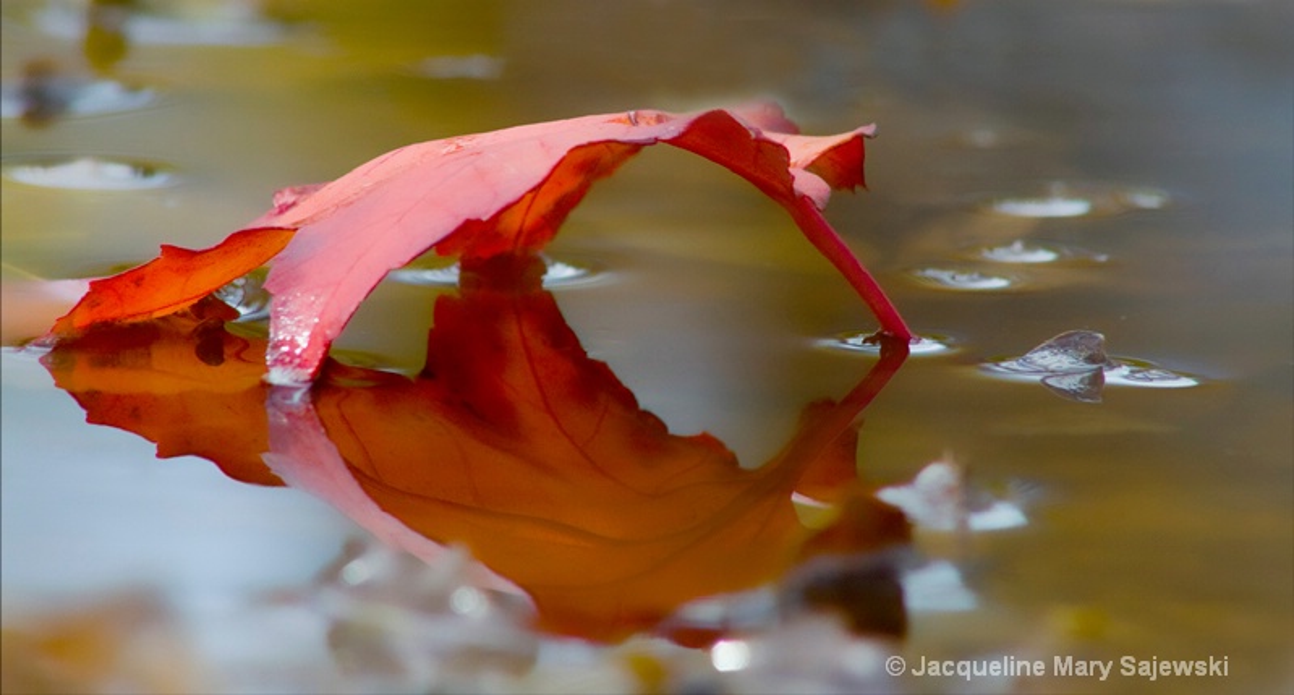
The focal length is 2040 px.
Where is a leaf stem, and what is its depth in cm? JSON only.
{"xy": [849, 266], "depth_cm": 19.6}
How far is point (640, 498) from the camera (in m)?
0.163
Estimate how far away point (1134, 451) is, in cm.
17.4
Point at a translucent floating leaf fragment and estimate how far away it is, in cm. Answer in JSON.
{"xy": [1084, 368], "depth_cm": 19.3}
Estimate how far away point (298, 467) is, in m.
0.167
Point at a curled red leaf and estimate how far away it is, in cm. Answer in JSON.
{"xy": [483, 216], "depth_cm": 17.6}
